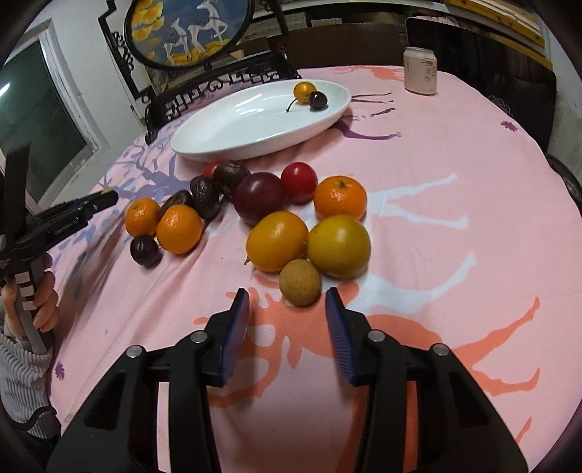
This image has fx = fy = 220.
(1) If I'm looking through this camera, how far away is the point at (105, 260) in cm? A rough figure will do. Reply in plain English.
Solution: In camera coordinates, the point at (105, 260) has a depth of 20 cm.
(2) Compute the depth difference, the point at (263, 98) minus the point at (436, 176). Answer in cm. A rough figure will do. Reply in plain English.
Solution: Depth-wise, the point at (263, 98) exceeds the point at (436, 176) by 18 cm.
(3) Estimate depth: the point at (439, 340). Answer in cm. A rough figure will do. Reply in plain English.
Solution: From where the picture was taken, the point at (439, 340) is about 9 cm away.
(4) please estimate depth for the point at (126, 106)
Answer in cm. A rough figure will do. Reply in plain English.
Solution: As far as I can tell, the point at (126, 106) is 95 cm from the camera.
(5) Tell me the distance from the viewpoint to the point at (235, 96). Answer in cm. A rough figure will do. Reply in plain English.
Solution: Relative to the camera, the point at (235, 96) sits at a depth of 35 cm.
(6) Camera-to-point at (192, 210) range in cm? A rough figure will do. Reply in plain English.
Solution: The point at (192, 210) has a depth from the camera of 17 cm.
